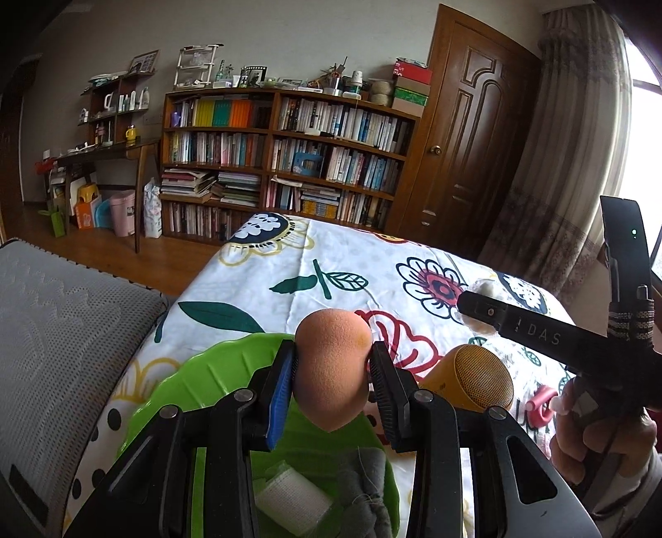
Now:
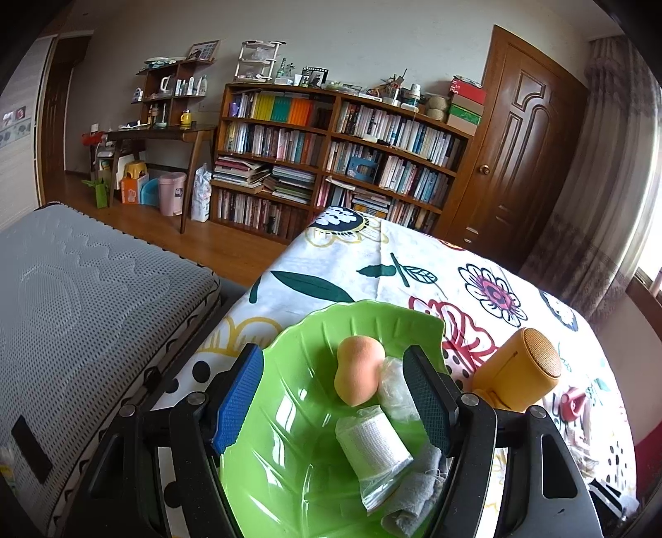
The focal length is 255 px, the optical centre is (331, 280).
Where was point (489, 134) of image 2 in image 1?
[438, 113]
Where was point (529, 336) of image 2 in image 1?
[463, 358]
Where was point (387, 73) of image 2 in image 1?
[326, 63]
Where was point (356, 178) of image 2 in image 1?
[302, 175]
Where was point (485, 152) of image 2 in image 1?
[436, 132]
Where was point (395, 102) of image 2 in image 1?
[336, 92]
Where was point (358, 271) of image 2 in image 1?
[271, 289]
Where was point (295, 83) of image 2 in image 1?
[233, 84]
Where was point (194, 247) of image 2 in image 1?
[150, 266]
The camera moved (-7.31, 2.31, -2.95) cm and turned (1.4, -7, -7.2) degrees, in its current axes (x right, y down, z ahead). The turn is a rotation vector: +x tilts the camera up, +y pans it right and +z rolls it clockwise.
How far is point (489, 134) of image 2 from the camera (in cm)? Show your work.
Match in image 1: (438, 113)
Lens distortion: too large to triangulate
Estimated depth ≈ 123.4 cm
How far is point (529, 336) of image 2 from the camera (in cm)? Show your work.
Match in image 1: (463, 358)
Lens distortion: too large to triangulate
Estimated depth ≈ 17.5 cm
